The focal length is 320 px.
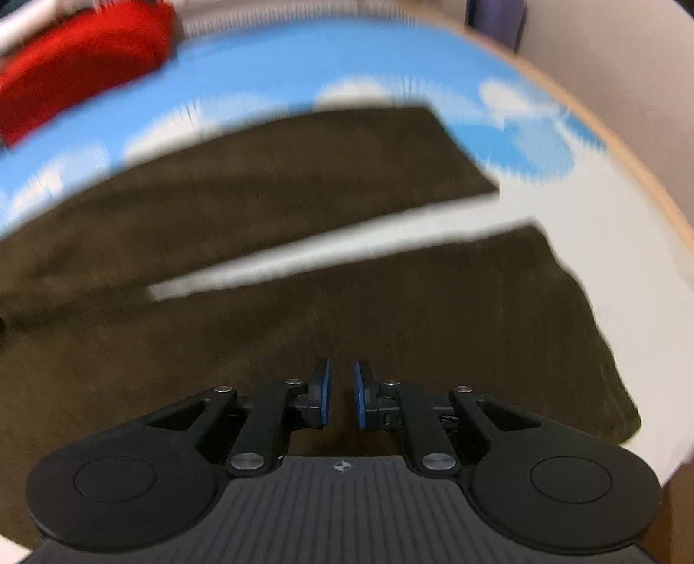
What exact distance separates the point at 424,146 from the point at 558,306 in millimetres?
258

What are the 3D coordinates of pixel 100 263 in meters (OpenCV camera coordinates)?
(-0.265, -0.031, 0.279)

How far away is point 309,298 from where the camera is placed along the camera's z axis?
0.267 metres

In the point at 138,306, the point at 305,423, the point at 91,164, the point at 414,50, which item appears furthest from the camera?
the point at 414,50

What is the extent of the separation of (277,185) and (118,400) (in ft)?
0.885

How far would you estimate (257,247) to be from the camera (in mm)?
295

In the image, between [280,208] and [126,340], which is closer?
[126,340]

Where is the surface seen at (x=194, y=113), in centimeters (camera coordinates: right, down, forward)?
(-26.2, -31.1, 45.8)

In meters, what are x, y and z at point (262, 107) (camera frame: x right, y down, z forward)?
(-0.132, -0.295, 0.450)

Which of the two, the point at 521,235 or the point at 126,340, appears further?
the point at 521,235

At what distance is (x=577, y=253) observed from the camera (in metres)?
0.299

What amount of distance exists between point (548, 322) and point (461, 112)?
1.247 ft

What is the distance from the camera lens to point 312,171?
0.355 metres

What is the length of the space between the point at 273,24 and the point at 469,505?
1252mm

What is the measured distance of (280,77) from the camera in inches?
20.51

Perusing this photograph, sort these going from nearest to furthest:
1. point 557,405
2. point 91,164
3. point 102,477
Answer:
point 102,477
point 557,405
point 91,164

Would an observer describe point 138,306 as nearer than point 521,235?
Yes

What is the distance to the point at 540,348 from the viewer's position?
0.788 feet

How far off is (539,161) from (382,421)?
1.529 ft

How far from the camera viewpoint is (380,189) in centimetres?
33.9

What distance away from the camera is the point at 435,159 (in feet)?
1.222

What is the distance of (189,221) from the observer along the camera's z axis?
311 mm

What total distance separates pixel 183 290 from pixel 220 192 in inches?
4.94
